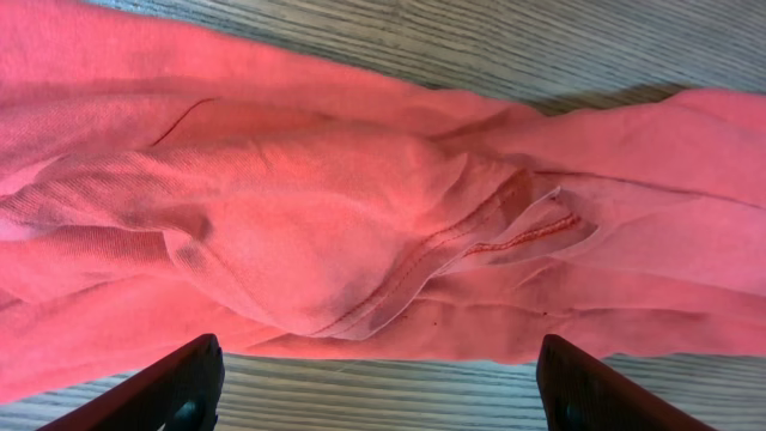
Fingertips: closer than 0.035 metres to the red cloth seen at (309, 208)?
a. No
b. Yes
a.
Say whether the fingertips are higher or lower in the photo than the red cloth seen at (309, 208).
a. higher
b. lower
b.
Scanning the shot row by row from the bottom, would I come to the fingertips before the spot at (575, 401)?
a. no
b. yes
a.
